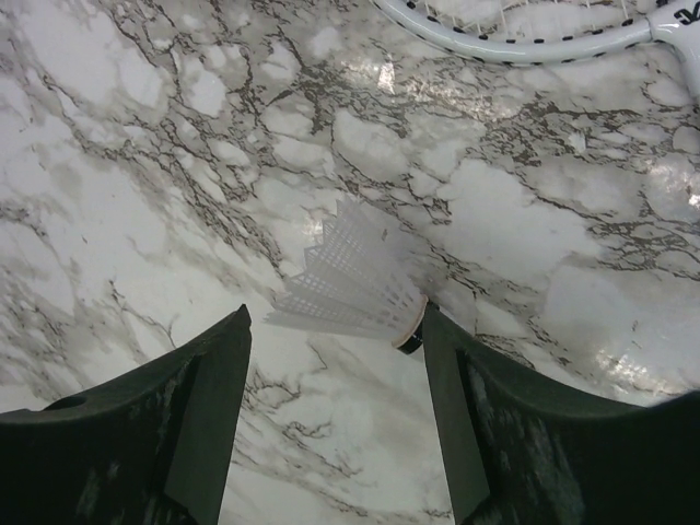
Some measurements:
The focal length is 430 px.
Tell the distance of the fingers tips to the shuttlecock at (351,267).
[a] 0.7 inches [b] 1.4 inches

b

